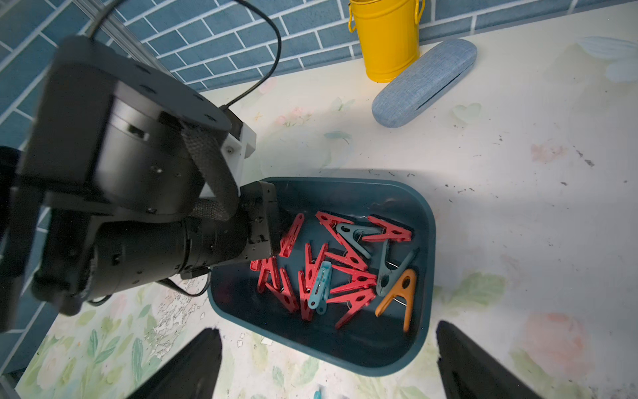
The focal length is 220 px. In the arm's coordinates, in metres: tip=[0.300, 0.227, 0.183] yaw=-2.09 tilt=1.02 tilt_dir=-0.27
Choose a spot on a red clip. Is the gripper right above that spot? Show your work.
Red clip: pixel (360, 298)
Spot straight below the gripper: (383, 338)
Error right in the picture ~ -0.021 m
Error up in the picture ~ 0.037 m
Picture right, in the arm's axes = (cos(yaw), sin(yaw)) = (cos(-2.09), sin(-2.09)) = (-0.496, -0.868)
Picture up, in the arm's axes = (-sin(yaw), cos(yaw)) = (0.868, -0.496)
Move = error right * picture right + error up * picture up = -0.021 * (-0.496, -0.868) + 0.037 * (0.868, -0.496) = (0.043, 0.000) m
Target = tip + move = (0.300, 0.227) + (0.043, 0.000) = (0.343, 0.227) m
Length of the move = sqrt(0.043**2 + 0.000**2) = 0.043 m
Lined up (within 0.02 m)? 0.043 >= 0.02, so no
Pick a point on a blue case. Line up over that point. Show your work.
Blue case: pixel (437, 71)
Spot straight below the gripper: (383, 338)
Error right in the picture ~ 0.117 m
Error up in the picture ~ 0.305 m
Picture right, in the arm's axes = (cos(yaw), sin(yaw)) = (cos(-2.09), sin(-2.09)) = (-0.496, -0.868)
Picture up, in the arm's axes = (-sin(yaw), cos(yaw)) = (0.868, -0.496)
Move = error right * picture right + error up * picture up = 0.117 * (-0.496, -0.868) + 0.305 * (0.868, -0.496) = (0.207, -0.253) m
Target = tip + move = (0.300, 0.227) + (0.207, -0.253) = (0.507, -0.026) m
Length of the move = sqrt(0.207**2 + (-0.253)**2) = 0.327 m
Lined up to begin with (within 0.02 m)? 0.327 >= 0.02, so no
